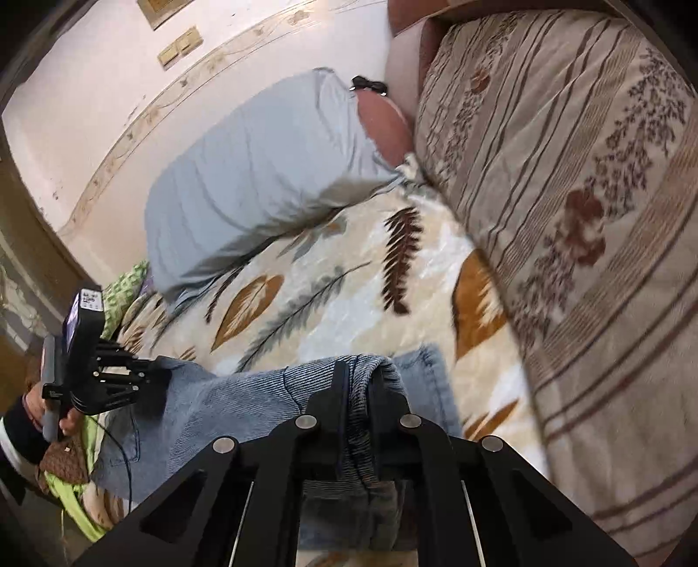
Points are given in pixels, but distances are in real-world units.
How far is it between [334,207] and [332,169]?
7.9 cm

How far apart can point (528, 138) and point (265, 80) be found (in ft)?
2.609

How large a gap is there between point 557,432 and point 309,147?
54.5cm

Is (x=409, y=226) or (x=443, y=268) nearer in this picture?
(x=443, y=268)

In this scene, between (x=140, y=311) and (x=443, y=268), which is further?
(x=140, y=311)

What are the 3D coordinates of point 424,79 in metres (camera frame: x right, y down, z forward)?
(0.146, -0.455, 0.405)

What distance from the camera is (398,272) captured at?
331mm

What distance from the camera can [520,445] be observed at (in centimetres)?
14.5

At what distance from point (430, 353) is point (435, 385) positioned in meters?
0.033

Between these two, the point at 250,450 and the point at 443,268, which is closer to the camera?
the point at 250,450

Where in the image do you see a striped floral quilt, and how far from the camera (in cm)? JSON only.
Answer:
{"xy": [567, 210], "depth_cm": 14.3}

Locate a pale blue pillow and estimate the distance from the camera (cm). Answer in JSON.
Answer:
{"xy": [262, 183], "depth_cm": 46.8}

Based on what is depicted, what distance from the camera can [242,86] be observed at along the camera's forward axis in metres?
0.588

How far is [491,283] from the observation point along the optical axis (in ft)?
0.835

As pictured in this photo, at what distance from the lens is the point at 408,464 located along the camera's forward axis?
6.3 cm

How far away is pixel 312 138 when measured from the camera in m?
0.449

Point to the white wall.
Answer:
[87, 87]

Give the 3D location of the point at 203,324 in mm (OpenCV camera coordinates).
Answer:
(-295, 50, 465)

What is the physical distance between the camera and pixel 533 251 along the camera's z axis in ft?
0.601

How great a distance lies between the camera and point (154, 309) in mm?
641
